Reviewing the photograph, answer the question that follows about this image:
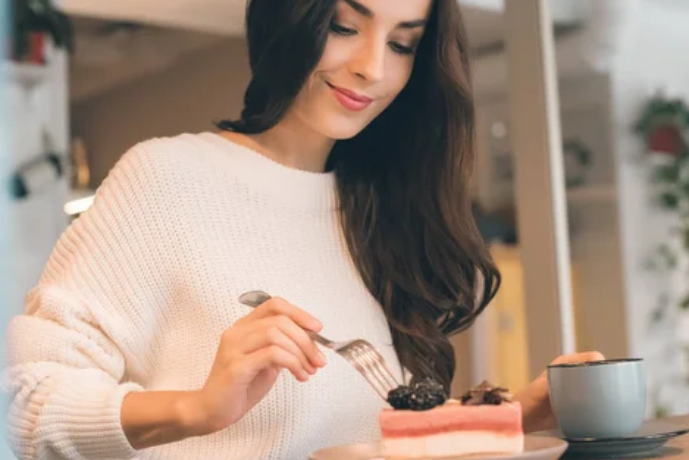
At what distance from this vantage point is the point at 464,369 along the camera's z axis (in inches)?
220

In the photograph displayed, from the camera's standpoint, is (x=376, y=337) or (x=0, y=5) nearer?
(x=0, y=5)

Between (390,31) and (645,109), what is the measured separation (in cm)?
299

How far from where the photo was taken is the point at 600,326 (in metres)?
4.20

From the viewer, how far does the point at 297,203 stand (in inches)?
67.3

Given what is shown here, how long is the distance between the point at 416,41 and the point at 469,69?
0.55 feet

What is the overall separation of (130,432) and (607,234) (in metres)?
3.25

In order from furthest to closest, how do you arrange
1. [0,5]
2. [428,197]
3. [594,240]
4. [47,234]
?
[594,240] → [47,234] → [428,197] → [0,5]

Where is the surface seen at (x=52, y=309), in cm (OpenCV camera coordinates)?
(-36, 10, 137)

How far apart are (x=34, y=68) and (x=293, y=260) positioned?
1.95m

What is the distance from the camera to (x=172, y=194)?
1555 millimetres

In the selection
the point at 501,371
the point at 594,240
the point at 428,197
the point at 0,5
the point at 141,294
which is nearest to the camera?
the point at 0,5

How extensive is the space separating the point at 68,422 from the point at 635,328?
3.37m

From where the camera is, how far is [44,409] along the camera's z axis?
127cm

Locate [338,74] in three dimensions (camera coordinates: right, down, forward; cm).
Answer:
(-1, -22, 160)

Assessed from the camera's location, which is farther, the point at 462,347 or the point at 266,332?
the point at 462,347

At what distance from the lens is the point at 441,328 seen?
181 centimetres

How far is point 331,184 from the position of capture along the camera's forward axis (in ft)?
5.81

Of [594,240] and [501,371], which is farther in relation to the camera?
[501,371]

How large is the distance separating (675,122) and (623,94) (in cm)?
23

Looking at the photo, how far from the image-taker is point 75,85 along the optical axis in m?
6.91

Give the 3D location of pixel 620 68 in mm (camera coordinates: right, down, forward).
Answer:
(1073, -628, 4374)

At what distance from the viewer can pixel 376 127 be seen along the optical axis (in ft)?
6.03
